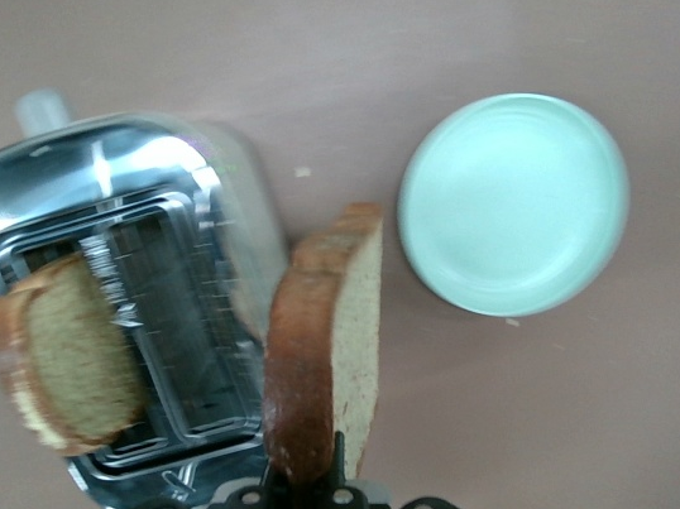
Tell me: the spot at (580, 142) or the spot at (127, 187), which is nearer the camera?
The spot at (127, 187).

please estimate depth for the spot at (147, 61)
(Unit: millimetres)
About 419 mm.

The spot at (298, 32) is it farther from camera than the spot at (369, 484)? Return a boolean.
True

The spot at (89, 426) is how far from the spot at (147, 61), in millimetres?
About 303 mm.

